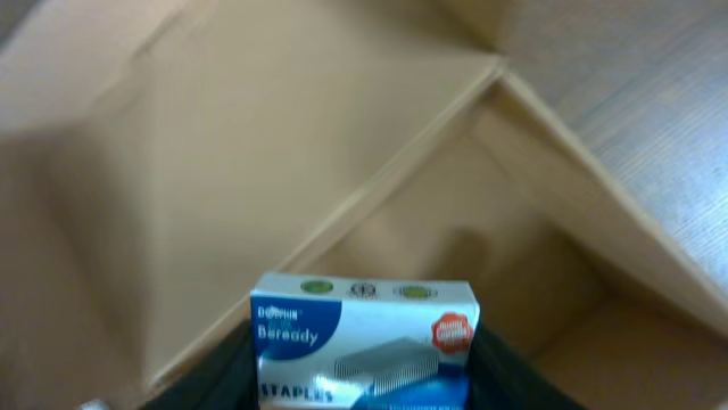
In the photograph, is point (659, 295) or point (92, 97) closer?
point (659, 295)

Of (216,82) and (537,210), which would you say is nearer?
(216,82)

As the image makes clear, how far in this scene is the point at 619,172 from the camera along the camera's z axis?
8.31 inches

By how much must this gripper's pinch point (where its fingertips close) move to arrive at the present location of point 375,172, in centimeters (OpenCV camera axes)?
(0.5, -4.6, 4.1)

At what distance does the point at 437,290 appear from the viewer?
87mm

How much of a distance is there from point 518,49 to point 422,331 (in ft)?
0.655

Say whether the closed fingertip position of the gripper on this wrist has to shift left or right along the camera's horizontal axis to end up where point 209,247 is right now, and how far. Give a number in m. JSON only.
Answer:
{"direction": "left", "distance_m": 0.064}

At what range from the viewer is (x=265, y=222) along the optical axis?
0.484 ft

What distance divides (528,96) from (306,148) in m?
0.083

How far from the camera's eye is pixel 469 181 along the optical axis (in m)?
0.226

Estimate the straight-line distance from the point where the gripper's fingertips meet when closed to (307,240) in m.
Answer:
0.055

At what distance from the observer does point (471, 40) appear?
0.129 metres

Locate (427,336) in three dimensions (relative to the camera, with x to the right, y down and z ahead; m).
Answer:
(0.014, 0.028, 0.080)

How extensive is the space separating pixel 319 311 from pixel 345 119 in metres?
0.083

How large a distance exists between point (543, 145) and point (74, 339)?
207 millimetres

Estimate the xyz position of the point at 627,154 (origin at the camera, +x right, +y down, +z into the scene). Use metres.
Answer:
(0.151, -0.030, 0.210)

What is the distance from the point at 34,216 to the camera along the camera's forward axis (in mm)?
172

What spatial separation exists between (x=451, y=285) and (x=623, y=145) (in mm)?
182

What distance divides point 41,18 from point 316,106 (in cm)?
11.8

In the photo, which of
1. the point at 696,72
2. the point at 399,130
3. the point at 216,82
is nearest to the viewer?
the point at 399,130

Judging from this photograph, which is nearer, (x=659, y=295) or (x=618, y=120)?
(x=659, y=295)

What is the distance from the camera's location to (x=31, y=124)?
172mm

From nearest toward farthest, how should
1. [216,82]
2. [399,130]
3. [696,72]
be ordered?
[399,130], [216,82], [696,72]

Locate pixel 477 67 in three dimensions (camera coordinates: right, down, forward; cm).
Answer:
(3.9, -4.8, 12.8)

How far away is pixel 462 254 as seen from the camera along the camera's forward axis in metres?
0.228

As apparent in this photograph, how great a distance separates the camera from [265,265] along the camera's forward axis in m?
0.145

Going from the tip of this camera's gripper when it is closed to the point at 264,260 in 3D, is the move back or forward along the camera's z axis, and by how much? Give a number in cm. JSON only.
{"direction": "forward", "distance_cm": 5.1}
